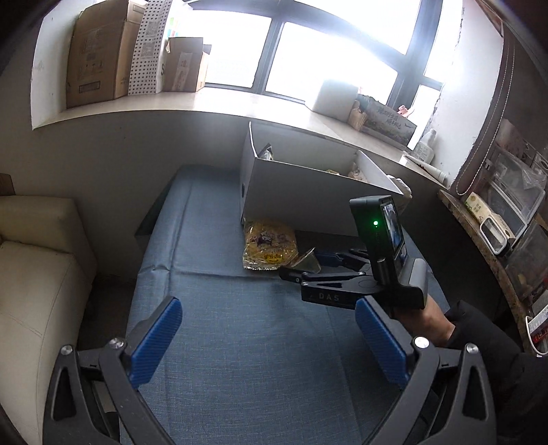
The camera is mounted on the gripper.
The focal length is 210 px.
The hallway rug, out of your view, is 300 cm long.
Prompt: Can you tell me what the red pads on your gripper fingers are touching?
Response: The pads are blue, not red, and they aren't touching anything.

Prompt: Guess how far the point at (308, 185) is from the lens. [centimeters] Digits only.
Response: 30.3

Prompt: Looking at this photo, what's the depth of point (420, 219)? [centimeters] Digits only.
Response: 69.1

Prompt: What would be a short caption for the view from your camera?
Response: Hand-held device over a cluttered table by a window

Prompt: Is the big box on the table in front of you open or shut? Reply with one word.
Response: Open

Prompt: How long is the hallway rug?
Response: The hallway rug is 300 cm long.

